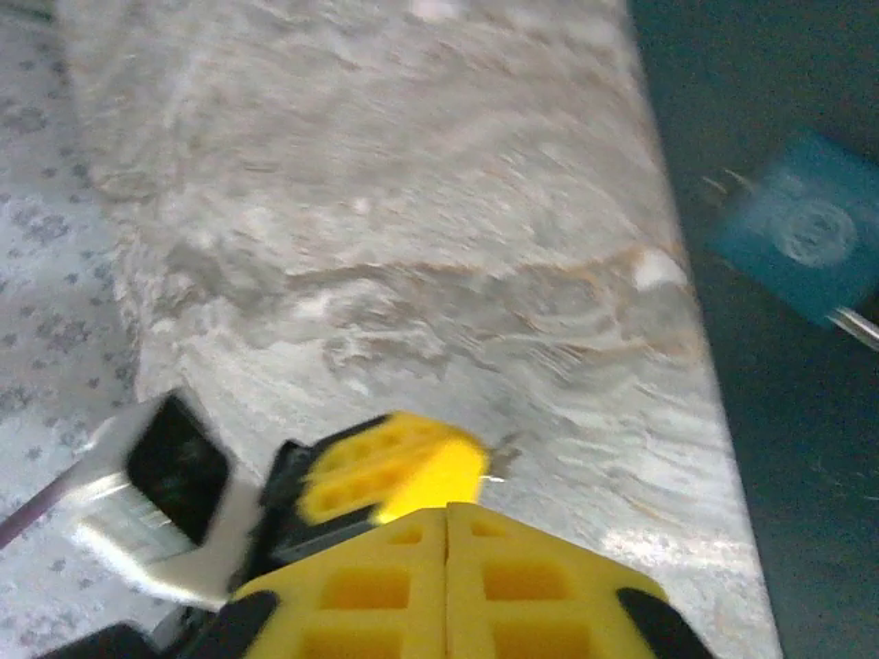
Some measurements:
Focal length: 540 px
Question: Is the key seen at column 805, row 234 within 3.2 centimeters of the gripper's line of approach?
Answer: nope

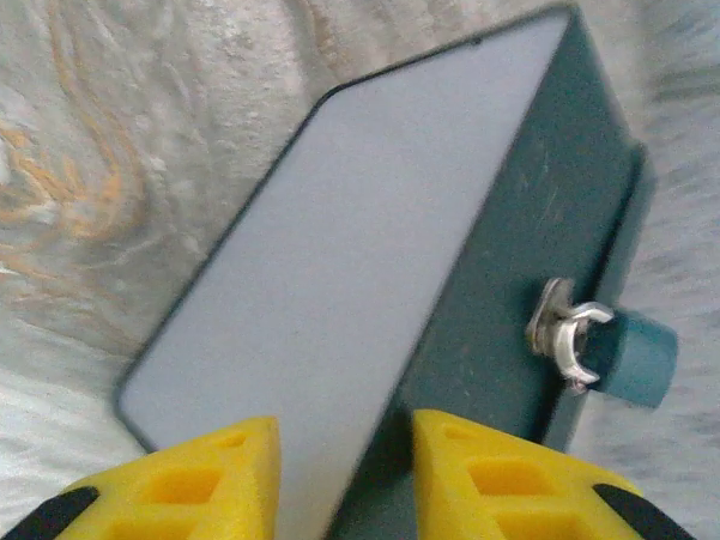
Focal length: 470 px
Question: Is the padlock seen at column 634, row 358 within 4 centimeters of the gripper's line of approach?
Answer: nope

